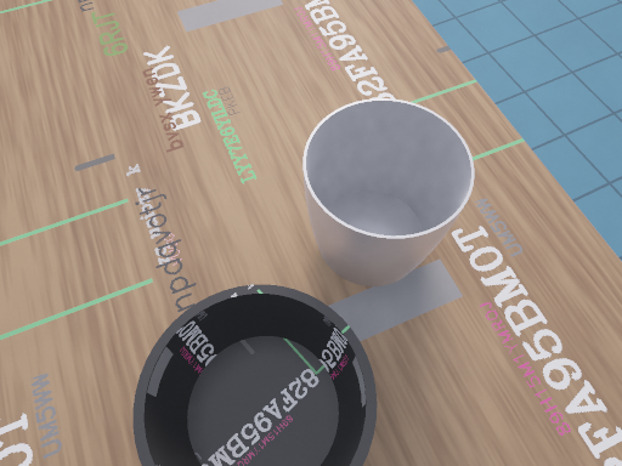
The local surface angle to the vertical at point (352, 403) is 18°.
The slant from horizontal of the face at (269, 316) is 73°.
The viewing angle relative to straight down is 28°.
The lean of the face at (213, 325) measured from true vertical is 13°.
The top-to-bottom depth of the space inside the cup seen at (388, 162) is 3 inches.
